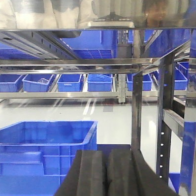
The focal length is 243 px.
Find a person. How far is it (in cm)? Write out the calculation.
Pixel: (154, 10)
Edge pixels: (141, 8), (165, 16)
Apparent span = √((165 - 141)² + (16 - 8)²) = 25 px
Real span ≈ 2.0 cm
Depth = focal length × real span / apparent span = 243 × 2.0 / 25 = 19.4 cm
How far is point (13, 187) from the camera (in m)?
0.718
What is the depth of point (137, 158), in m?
0.111
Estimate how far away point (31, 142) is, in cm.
99.1
